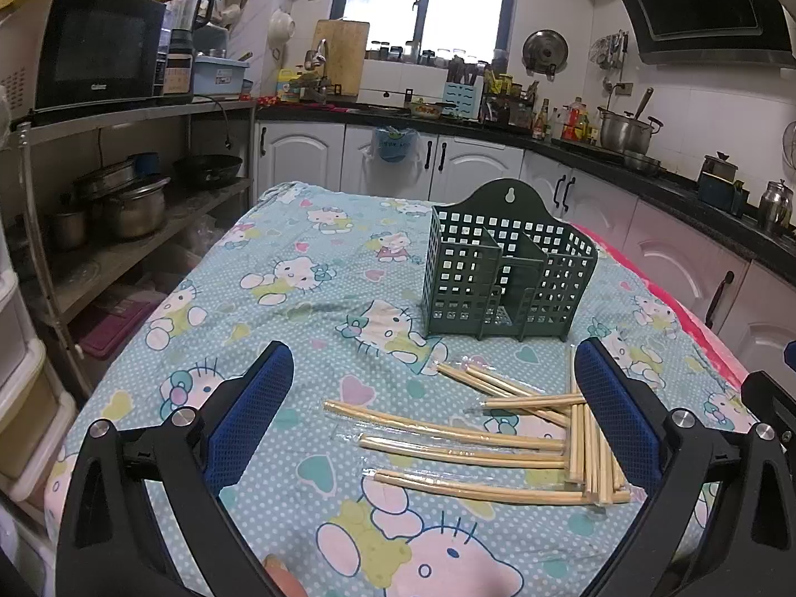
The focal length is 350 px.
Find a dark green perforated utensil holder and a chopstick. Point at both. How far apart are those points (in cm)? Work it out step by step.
Dark green perforated utensil holder: pixel (540, 256), depth ≈ 34.2 cm
Chopstick: pixel (390, 420), depth ≈ 24.3 cm
Difference across the image ≈ 19.1 cm
Depth difference = 34.2 - 24.3 = 9.9 cm
Distance = √(difference across the image² + depth difference²) = √(19.1² + 9.9²) = 21.5 cm
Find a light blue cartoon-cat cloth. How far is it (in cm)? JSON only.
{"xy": [322, 271], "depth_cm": 44.5}
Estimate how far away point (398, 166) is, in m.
1.486
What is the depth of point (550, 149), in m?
1.243
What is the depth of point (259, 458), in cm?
18.6
